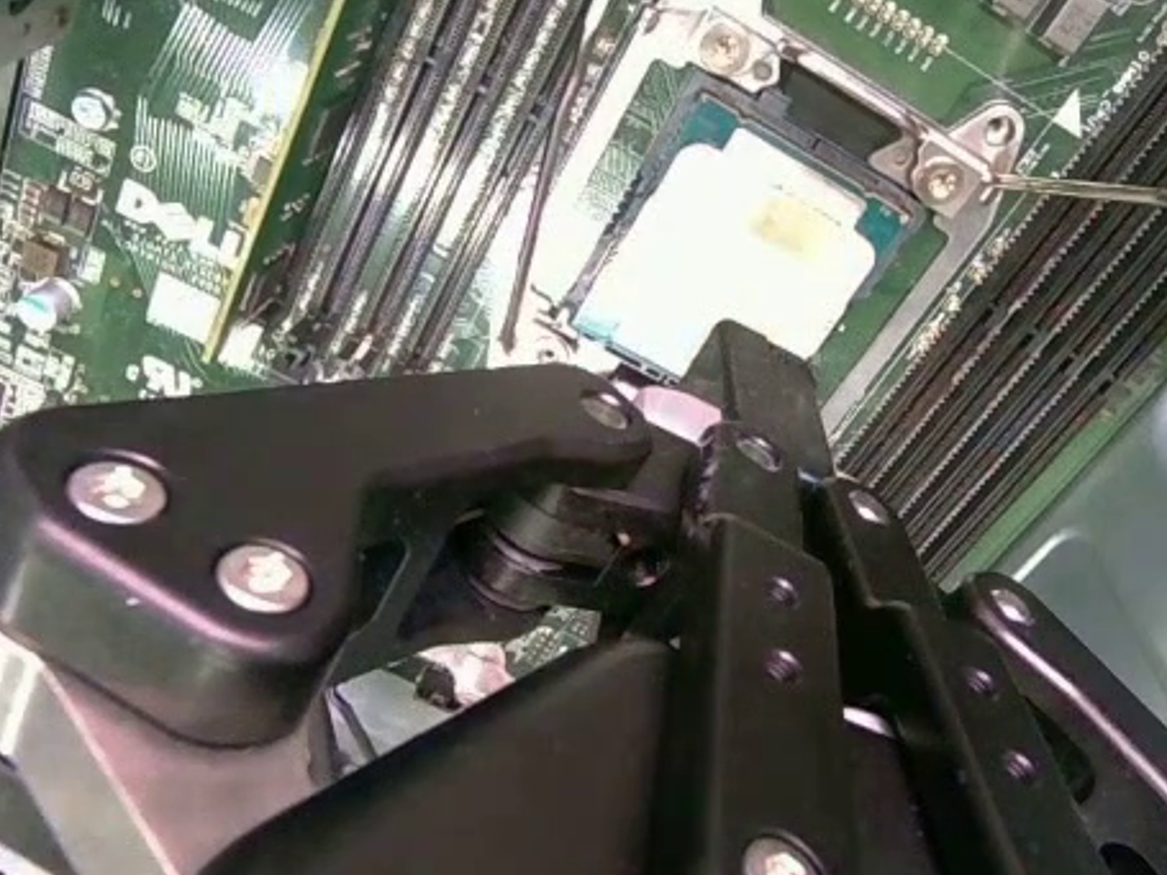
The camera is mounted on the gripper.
the cpu - width (centimetres) = 4.4
the cpu depth value (centimetres) = 19.4
